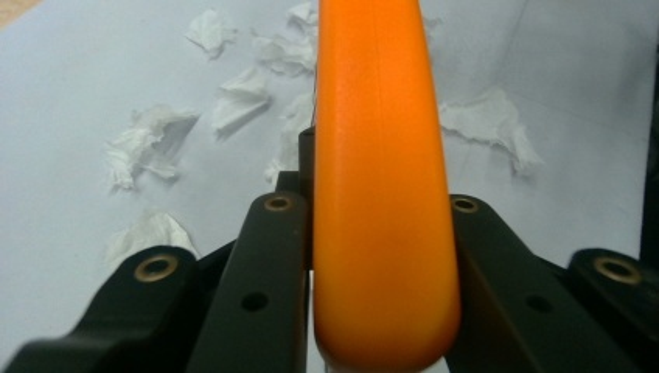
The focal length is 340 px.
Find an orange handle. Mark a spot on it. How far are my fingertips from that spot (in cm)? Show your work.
Where the fingertips would meet: pixel (344, 172), depth ≈ 10.8 cm
Orange handle: pixel (386, 288), depth ≈ 6.4 cm
Ahead = object depth - fingertip depth = 6.4 - 10.8 = -4.4 cm
Right of the fingertips ≈ 0.6 cm
Down from the fingertips ≈ 2.4 cm
Distance = sqrt(ahead^2 + right^2 + down^2) = sqrt((-4.4)^2 + 0.6^2 + 2.4^2) = 5.0 cm
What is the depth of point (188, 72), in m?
0.261
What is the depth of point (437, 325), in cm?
6.3
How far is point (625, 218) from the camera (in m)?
0.205
